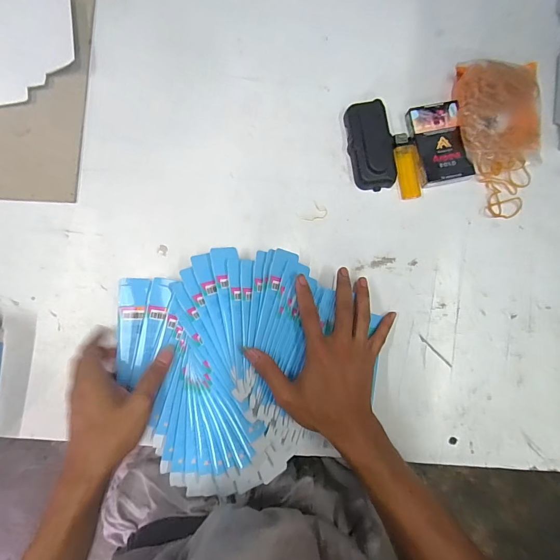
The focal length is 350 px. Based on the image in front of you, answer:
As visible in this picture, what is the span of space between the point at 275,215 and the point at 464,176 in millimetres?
236

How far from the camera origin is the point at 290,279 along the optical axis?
394mm

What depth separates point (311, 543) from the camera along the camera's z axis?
0.338 m

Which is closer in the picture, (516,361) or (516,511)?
(516,361)

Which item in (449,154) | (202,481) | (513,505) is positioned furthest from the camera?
(513,505)

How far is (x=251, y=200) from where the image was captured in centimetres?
44.0

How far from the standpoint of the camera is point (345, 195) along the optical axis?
43.5 centimetres

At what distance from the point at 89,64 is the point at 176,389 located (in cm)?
41.8

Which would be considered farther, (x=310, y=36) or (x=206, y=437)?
(x=310, y=36)

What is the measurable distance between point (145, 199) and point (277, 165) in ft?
0.555

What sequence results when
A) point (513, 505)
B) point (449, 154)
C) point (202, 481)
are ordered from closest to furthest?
1. point (202, 481)
2. point (449, 154)
3. point (513, 505)

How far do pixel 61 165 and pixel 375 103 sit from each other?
1.299 ft

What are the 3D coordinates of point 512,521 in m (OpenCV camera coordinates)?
(0.703, 0.729, 1.060)

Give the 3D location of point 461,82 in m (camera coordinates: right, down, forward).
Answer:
(0.222, -0.242, 0.430)

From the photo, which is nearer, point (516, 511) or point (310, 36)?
point (310, 36)

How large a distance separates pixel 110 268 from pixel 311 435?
1.008 feet

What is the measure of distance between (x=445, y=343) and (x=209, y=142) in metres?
0.381

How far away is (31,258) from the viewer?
42.5 centimetres

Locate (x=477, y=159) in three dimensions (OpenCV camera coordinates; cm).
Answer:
(23.6, -14.4, 42.0)

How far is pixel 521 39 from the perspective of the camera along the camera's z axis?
0.455 metres

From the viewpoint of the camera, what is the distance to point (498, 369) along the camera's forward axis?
1.367ft

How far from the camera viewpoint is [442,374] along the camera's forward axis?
1.364 ft

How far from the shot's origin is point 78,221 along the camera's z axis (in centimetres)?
42.9
